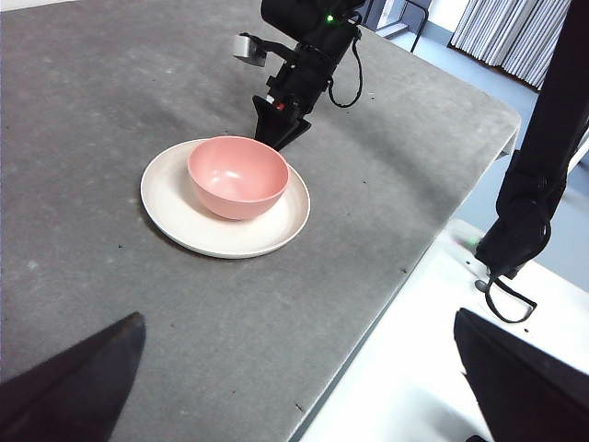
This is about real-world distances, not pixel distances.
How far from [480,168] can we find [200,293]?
543 millimetres

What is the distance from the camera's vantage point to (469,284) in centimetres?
53.1

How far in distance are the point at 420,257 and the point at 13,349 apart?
0.448 metres

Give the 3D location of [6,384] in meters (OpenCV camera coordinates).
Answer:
(-0.059, 0.033, 0.083)

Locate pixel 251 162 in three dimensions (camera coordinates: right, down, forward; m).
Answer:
(-0.065, -0.077, 0.543)

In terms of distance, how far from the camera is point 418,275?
522 millimetres

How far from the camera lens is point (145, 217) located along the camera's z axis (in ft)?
1.590

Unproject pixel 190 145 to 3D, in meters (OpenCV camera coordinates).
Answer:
(-0.149, -0.103, 0.559)

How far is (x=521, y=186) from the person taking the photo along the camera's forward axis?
1.573 ft

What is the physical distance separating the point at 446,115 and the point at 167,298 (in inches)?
26.33

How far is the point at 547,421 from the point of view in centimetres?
8.2

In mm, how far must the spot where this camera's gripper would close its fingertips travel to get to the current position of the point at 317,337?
321

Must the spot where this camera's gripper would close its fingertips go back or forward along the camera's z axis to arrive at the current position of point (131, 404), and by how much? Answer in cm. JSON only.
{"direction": "forward", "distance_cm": 22.5}

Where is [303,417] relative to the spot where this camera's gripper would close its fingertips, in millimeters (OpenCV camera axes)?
(1, 145, 250)

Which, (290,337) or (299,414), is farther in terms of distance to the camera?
(290,337)

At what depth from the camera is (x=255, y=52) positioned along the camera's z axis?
0.573 metres

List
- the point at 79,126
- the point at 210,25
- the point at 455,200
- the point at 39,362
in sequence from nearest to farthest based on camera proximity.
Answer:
1. the point at 39,362
2. the point at 79,126
3. the point at 455,200
4. the point at 210,25

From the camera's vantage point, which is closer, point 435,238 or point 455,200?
point 435,238

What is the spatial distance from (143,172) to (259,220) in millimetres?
163

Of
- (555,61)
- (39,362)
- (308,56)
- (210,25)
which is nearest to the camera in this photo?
(39,362)

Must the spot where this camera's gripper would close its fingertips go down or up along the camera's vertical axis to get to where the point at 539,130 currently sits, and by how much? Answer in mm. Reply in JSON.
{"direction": "up", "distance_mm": 127}

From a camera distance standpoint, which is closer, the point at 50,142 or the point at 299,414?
the point at 299,414

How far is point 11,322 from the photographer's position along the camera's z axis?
1.206ft

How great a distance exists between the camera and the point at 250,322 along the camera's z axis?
0.424 metres

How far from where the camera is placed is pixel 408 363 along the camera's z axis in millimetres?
435

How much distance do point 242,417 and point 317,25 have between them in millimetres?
443

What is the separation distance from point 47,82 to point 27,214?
0.268m
